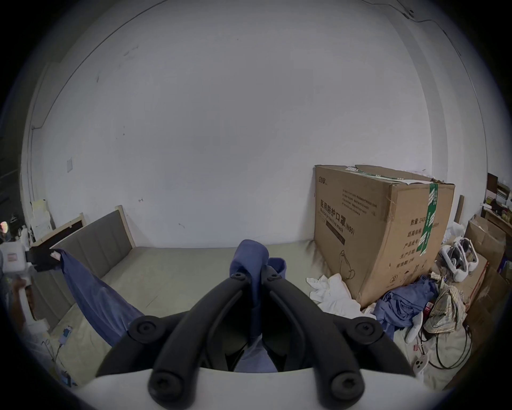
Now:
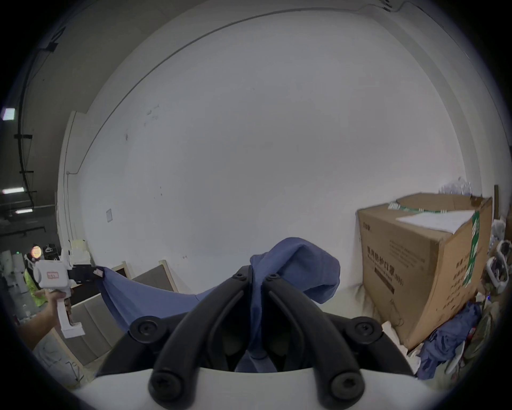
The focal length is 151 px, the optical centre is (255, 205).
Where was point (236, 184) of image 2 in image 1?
[200, 124]
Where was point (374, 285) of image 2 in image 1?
[325, 239]
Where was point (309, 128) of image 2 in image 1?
[282, 83]
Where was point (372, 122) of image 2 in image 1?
[346, 93]
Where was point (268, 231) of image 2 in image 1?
[225, 173]
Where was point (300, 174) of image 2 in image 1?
[265, 122]
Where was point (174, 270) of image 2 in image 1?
[129, 215]
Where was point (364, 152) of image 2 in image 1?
[331, 115]
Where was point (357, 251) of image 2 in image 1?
[310, 206]
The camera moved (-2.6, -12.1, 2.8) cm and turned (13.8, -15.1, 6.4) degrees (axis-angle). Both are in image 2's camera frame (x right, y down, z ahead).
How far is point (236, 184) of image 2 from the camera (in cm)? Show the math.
Same point in image 1: (200, 124)
Lens distortion: too large to triangulate
Depth ≈ 93.1 cm
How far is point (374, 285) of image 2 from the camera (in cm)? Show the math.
Same point in image 1: (325, 239)
Lens distortion: too large to triangulate
Depth ≈ 56.1 cm
